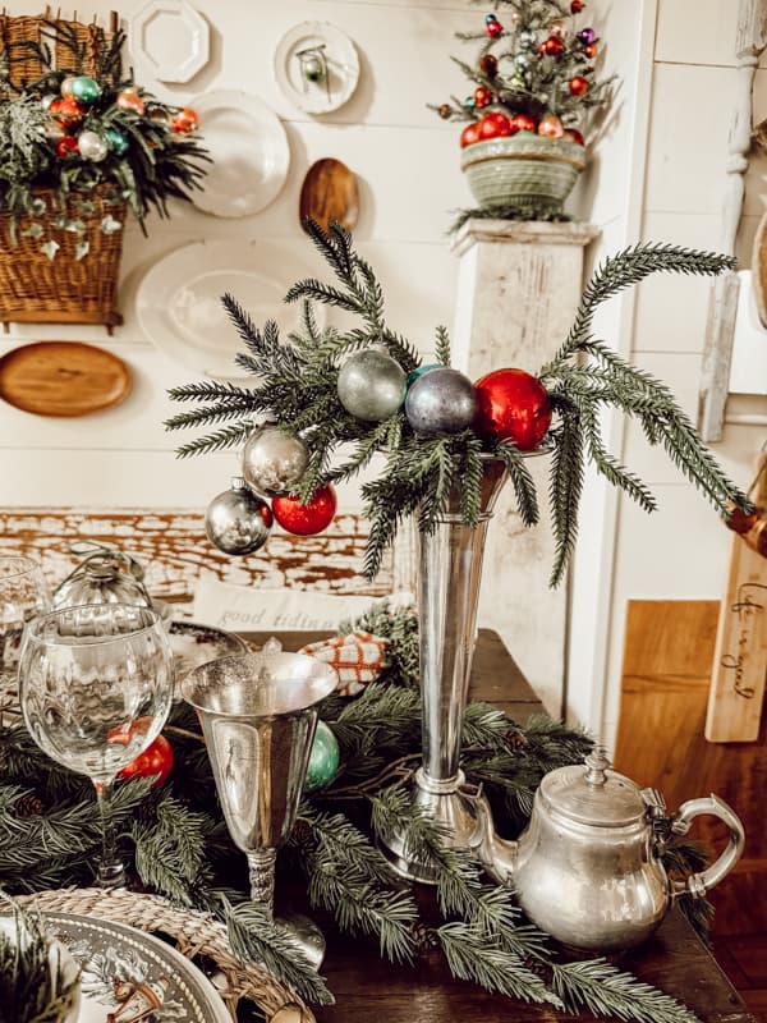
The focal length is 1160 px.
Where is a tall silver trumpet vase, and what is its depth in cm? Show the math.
Position in the image: (446, 668)
Endpoints: (427, 882), (488, 457)
Apparent size = √((488 − 427)² + (882 − 457)²) = 429 px
Physical size ≈ 31.0 cm
Distance = focal length × physical size / apparent size = 1160 × 31.0 / 429 = 83.8 cm
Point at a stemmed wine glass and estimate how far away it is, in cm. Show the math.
Position in the image: (96, 696)
Endpoints: (93, 604), (104, 885)
Apparent size = √((104 − 93)² + (885 − 604)²) = 281 px
Physical size ≈ 18.2 cm
Distance = focal length × physical size / apparent size = 1160 × 18.2 / 281 = 75.1 cm
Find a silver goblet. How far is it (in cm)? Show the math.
Position in the image: (261, 757)
Endpoints: (251, 655), (309, 959)
Apparent size = √((309 − 251)² + (959 − 655)²) = 309 px
Physical size ≈ 19.5 cm
Distance = focal length × physical size / apparent size = 1160 × 19.5 / 309 = 73.2 cm
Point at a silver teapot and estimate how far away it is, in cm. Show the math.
Position in the image: (597, 854)
Endpoints: (477, 854), (740, 852)
Apparent size = √((740 − 477)² + (854 − 852)²) = 263 px
Physical size ≈ 16.9 cm
Distance = focal length × physical size / apparent size = 1160 × 16.9 / 263 = 74.5 cm
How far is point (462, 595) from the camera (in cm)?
82.9
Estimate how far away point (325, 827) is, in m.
0.82
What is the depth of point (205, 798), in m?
0.87
